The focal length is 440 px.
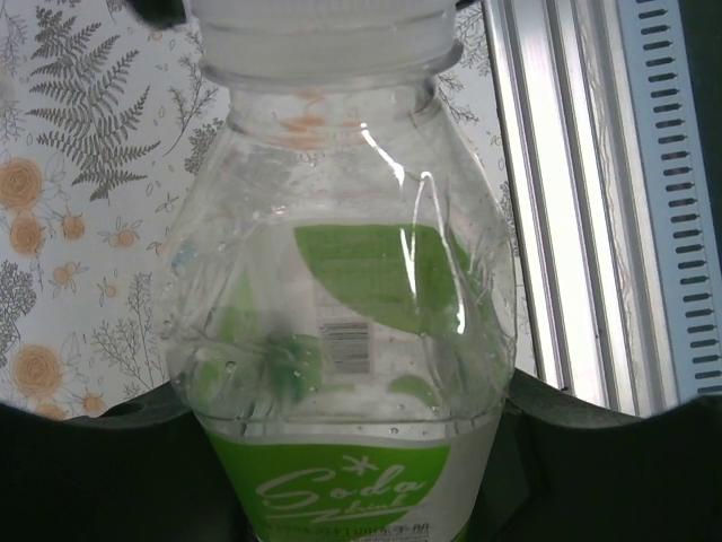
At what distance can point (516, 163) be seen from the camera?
12.37 inches

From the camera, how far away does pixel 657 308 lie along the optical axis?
308 mm

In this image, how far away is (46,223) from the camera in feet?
1.121

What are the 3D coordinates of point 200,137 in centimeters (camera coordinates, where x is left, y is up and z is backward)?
(11.8, 10.1, -33.1)

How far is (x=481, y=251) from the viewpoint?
0.324 m

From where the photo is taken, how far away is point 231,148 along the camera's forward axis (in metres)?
0.338

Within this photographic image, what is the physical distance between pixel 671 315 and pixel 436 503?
311 millimetres

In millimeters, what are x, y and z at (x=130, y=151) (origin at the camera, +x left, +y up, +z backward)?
(173, 92, -336)

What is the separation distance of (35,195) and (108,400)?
0.170 metres

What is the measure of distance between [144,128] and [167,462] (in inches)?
13.12

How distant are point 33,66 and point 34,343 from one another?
0.217m

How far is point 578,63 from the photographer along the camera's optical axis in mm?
310

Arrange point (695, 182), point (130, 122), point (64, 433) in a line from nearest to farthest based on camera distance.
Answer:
point (64, 433) < point (695, 182) < point (130, 122)

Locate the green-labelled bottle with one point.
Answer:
(339, 339)

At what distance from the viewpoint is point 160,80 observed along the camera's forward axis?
0.333 meters

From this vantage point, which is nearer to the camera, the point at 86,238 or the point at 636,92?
the point at 636,92

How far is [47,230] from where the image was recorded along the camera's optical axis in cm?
34.2

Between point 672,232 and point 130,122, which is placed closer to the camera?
point 672,232
